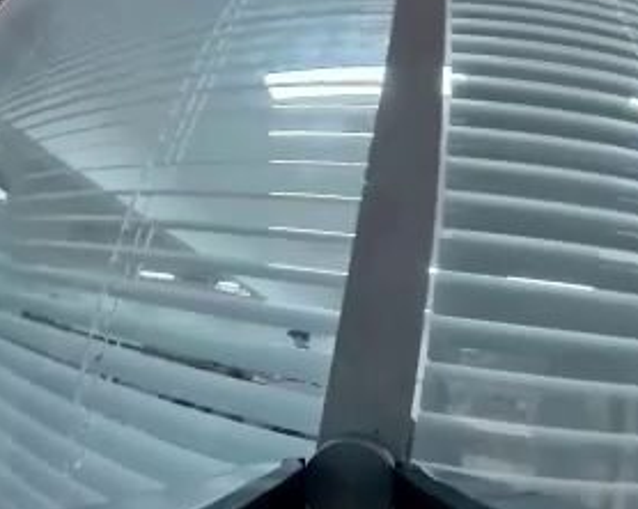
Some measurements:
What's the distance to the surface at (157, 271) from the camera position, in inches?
8.0 in.
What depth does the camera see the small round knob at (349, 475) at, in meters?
0.099 m.
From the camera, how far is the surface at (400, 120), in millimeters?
168 mm.
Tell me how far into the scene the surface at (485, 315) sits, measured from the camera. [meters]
0.138 m.
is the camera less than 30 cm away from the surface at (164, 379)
Yes.
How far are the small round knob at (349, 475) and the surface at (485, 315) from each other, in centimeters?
8.7 cm.
